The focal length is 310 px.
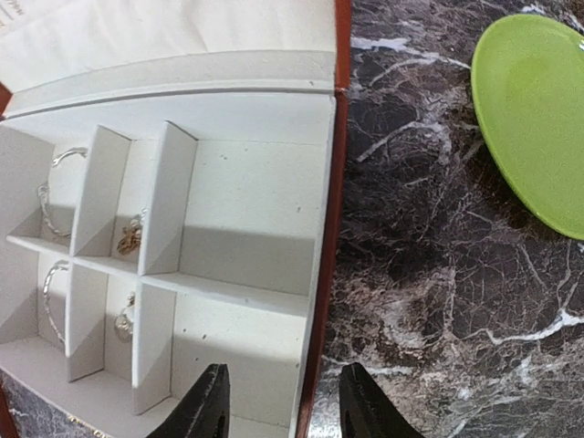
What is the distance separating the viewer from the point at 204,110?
0.14 meters

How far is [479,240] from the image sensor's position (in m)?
0.15

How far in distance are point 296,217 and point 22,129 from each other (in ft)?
0.66

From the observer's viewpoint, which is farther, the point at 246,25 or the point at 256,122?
the point at 256,122

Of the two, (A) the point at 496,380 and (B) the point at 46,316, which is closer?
(A) the point at 496,380

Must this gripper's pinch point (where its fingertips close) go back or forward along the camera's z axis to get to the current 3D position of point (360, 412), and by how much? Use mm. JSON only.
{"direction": "back", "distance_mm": 22}

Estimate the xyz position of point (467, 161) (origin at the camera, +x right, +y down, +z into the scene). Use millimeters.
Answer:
(104, -33, 154)

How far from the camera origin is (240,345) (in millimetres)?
165

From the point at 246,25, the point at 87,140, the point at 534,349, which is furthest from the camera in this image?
the point at 87,140

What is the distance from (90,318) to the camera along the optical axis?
0.17 meters

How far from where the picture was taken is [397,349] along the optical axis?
15.2cm

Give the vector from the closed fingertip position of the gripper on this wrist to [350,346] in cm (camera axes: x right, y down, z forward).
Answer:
(3.6, 1.6, 6.4)

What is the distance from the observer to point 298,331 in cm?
15.9

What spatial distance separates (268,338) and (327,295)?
7.3 centimetres

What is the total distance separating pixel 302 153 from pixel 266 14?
3.18 inches

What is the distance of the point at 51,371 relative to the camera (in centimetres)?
14.8

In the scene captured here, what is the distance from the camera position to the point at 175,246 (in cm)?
16.8

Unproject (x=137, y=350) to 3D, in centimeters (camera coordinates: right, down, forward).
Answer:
(-7.4, 6.7, 13.8)

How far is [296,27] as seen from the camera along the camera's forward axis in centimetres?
10.4

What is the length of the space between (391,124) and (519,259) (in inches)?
4.27

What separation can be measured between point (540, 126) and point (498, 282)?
10.0 centimetres

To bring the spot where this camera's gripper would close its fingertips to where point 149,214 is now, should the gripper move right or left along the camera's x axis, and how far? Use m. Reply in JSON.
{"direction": "left", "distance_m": 0.066}

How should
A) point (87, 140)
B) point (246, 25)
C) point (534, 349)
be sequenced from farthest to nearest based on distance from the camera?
1. point (87, 140)
2. point (534, 349)
3. point (246, 25)

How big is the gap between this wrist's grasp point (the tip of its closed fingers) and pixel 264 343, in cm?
7.1

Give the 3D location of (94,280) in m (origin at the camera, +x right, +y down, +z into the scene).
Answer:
(-0.117, 0.038, 0.168)

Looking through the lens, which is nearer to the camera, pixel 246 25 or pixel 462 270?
pixel 246 25

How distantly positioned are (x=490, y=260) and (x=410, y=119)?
0.09 m
